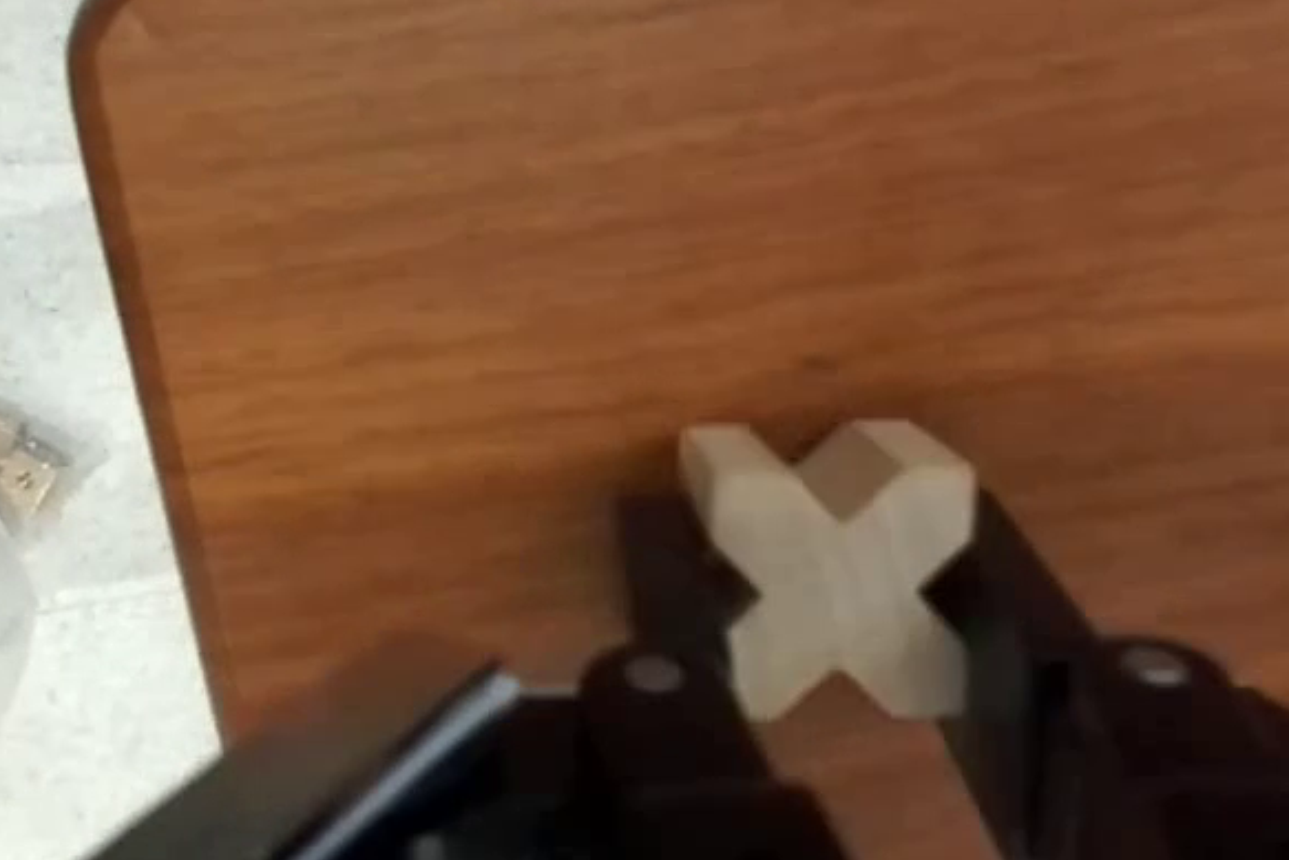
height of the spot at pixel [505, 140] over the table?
It's 0.0 cm up.
